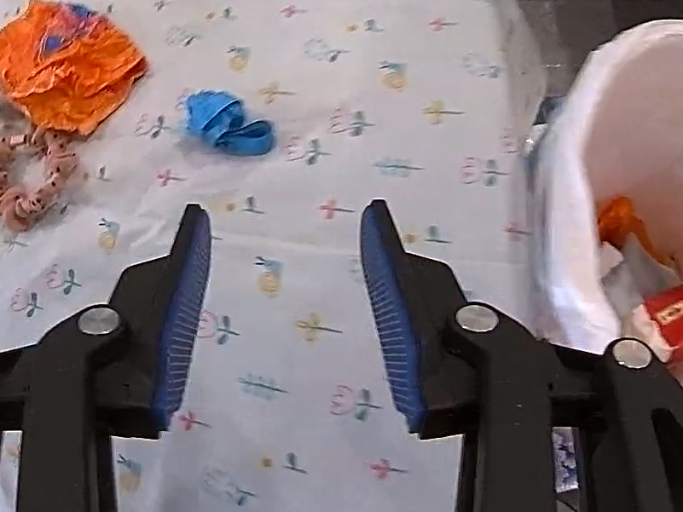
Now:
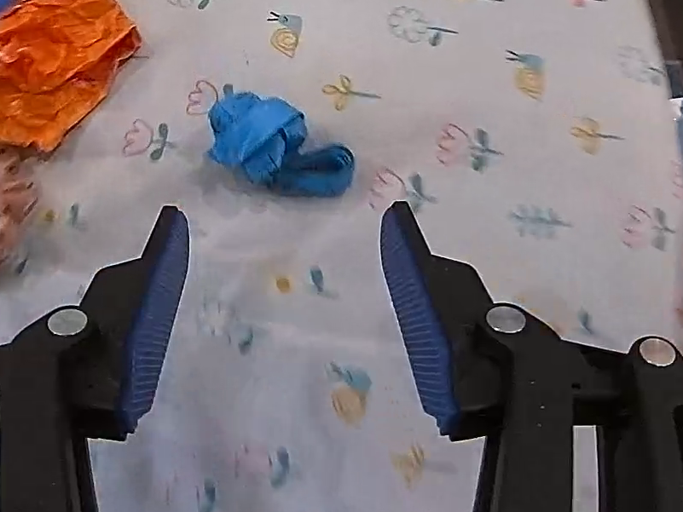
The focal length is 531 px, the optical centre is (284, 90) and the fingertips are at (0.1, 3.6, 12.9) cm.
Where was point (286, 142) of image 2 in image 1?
[231, 118]
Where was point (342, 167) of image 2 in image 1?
[265, 133]
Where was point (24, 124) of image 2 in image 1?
[71, 117]
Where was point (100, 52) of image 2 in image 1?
[121, 73]
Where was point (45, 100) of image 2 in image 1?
[85, 103]
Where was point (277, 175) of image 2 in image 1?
[225, 138]
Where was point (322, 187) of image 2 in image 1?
[257, 149]
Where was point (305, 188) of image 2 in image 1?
[247, 150]
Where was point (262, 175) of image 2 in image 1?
[216, 138]
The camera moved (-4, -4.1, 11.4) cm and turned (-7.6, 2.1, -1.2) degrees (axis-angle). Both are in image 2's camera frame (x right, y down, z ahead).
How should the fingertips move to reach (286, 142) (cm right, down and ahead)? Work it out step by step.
Match in image 1: (231, 118)
Lens distortion: small
Without the rotation = (231, 118) rotated by (7.6, -2.1, 1.2) degrees = (211, 46)
Parallax in y = 46 - 142 = -96 px
Pixels from centre = 46 - 90 = -44 px
Depth = (focal length × move down - pixels from centre × move ahead) / parallax = (531 × (-4.1) - (-44) × 11.4) / (-96) = (-2177.1 - (-501.6)) / (-96) = -1675.5 / (-96) = 17.5 cm
Right of the camera = (x - centre x) × depth / focal length = (286 - 284) × 17.5 / 531 = 0.1 cm
Down from the camera = (y - centre y) × depth / focal length = (142 - 90) × 17.5 / 531 = 1.7 cm
From the fingertips = (right, down, depth) - fingertips = (0.1, 1.7, 17.5) - (0.1, 3.6, 12.9) = (0.0, -1.9, 4.6) cm
Between the fingers? no
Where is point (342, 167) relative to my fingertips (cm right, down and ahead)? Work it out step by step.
Match in image 1: (265, 133)
Lens distortion: small
Without the rotation = (265, 133) rotated by (7.6, -2.1, 1.2) degrees = (245, 62)
Parallax in y = 62 - 167 = -105 px
Pixels from centre = 62 - 90 = -28 px
Depth = (focal length × move down - pixels from centre × move ahead) / parallax = (531 × (-4.1) - (-28) × 11.4) / (-105) = (-2177.1 - (-319.2)) / (-105) = -1857.9 / (-105) = 17.7 cm
Right of the camera = (x - centre x) × depth / focal length = (342 - 284) × 17.7 / 531 = 1.9 cm
Down from the camera = (y - centre y) × depth / focal length = (167 - 90) × 17.7 / 531 = 2.6 cm
From the fingertips = (right, down, depth) - fingertips = (1.9, 2.6, 17.7) - (0.1, 3.6, 12.9) = (1.8, -1.0, 4.8) cm
Between the fingers? no
